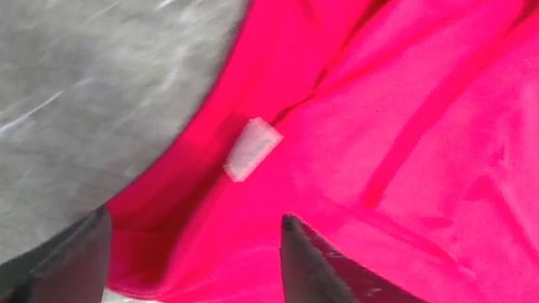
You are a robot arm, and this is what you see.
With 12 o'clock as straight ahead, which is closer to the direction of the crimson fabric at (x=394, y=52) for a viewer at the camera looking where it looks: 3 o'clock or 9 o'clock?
3 o'clock
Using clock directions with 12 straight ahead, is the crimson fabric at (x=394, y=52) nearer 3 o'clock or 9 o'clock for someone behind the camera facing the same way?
3 o'clock
